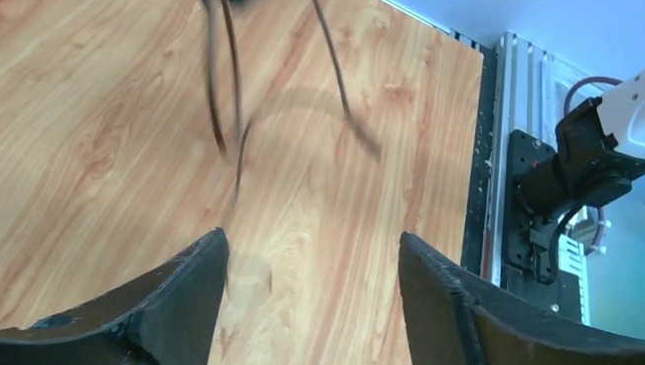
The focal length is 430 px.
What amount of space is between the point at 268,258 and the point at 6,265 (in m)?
0.201

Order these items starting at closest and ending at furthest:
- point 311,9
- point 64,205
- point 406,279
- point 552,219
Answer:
point 406,279 < point 64,205 < point 552,219 < point 311,9

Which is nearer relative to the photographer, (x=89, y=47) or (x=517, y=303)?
(x=517, y=303)

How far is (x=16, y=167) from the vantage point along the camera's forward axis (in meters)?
0.344

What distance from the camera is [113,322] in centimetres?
7.1

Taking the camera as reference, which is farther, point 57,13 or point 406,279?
point 57,13

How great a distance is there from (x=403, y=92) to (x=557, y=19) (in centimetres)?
31.4

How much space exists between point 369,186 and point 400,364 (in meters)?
0.179

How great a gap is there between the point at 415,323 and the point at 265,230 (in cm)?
28.5

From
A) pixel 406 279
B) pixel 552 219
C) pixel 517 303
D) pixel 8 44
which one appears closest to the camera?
pixel 517 303

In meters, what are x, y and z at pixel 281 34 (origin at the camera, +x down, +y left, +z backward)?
(-0.178, 0.049, -0.520)

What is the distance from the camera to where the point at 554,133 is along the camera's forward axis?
60.9 cm

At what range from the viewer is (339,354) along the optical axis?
36.8 cm

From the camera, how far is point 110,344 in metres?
0.062

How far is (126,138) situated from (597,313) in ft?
1.756

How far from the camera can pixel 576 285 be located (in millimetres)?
493

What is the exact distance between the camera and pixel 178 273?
0.100 m

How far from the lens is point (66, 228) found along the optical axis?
337 millimetres

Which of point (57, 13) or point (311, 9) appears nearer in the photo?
point (57, 13)

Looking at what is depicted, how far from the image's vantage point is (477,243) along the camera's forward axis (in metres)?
0.481

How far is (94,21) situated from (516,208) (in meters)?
0.506

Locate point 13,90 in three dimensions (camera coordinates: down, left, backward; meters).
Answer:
(-0.081, 0.273, -0.373)

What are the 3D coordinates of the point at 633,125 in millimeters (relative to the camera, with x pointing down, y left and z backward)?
(-49, -271, -375)
